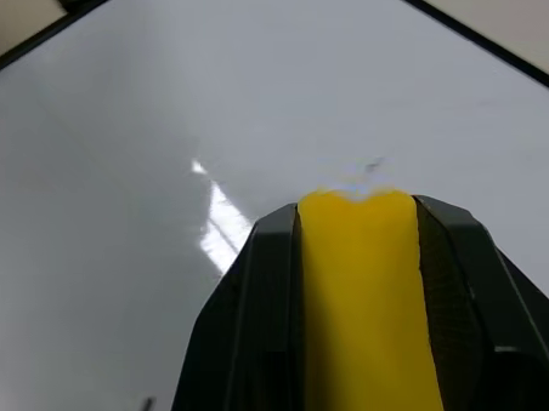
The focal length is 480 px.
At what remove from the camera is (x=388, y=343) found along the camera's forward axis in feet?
0.279

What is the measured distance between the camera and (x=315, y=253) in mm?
93

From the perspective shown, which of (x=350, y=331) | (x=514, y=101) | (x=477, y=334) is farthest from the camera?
(x=514, y=101)

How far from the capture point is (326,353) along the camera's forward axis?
0.087 m

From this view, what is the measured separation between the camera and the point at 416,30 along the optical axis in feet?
0.472

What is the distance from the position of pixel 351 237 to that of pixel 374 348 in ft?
0.069

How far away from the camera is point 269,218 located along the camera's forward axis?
9.4 centimetres

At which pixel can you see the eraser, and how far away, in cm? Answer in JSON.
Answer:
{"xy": [364, 310], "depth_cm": 8.8}

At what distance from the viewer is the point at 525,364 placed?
0.059 metres

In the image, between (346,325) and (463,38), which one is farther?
(463,38)

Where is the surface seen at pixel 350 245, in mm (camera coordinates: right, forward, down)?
(15, 93, 8)

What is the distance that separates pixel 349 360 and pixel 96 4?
146mm

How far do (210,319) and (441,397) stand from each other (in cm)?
4.1

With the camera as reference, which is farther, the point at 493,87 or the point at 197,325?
the point at 493,87

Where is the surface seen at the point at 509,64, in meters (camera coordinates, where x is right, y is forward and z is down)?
(0.070, 0.135, -0.042)

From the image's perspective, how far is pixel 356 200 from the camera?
0.326 ft

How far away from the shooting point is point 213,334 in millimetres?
66
